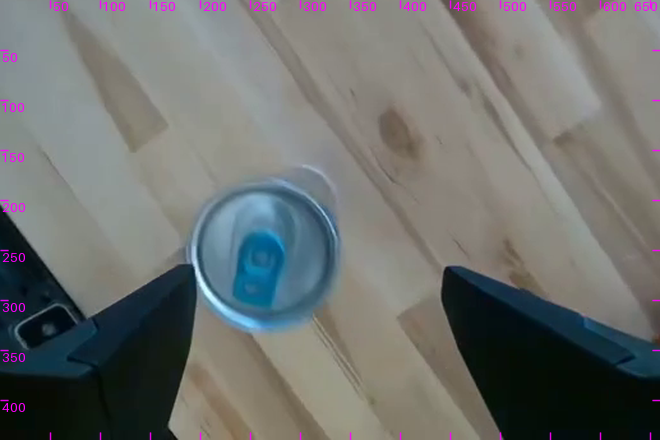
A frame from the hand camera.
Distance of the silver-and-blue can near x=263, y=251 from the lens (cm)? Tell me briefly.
Around 14.1cm.
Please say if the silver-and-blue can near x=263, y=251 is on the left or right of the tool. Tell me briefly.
Left!
